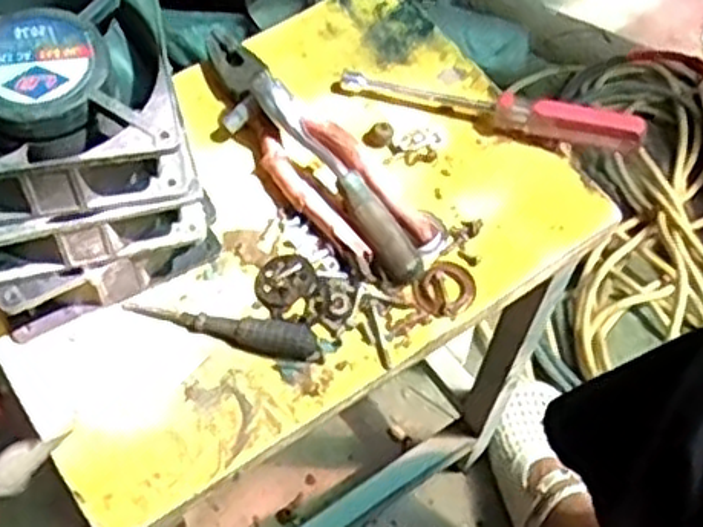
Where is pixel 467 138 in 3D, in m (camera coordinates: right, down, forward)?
(0.069, -0.074, 0.558)

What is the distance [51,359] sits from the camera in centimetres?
47.4

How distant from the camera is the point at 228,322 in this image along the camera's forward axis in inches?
18.90

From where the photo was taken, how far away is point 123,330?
48.8 centimetres

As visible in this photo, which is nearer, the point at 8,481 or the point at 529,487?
the point at 8,481

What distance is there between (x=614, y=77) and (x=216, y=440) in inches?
32.52

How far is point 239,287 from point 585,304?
56.6 centimetres

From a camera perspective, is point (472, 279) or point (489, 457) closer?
point (472, 279)

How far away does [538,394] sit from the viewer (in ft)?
2.934

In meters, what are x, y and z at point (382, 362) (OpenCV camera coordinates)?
(0.016, 0.051, 0.485)

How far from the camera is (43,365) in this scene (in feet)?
1.547

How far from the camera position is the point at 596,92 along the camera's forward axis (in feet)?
3.724

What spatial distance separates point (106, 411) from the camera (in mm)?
464

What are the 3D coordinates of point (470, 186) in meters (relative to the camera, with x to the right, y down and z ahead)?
(0.069, -0.045, 0.543)

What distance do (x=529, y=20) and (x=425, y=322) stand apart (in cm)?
88.7

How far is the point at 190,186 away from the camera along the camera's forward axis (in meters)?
0.443

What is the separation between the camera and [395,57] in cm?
58.9

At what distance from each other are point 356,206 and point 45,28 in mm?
182

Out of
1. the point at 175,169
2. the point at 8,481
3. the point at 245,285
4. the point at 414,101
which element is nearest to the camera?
the point at 8,481

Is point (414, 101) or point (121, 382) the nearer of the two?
point (121, 382)

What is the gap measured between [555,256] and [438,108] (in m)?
0.118

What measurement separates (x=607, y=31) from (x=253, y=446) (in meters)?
0.965

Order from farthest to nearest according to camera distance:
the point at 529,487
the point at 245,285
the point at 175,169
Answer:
the point at 529,487
the point at 245,285
the point at 175,169
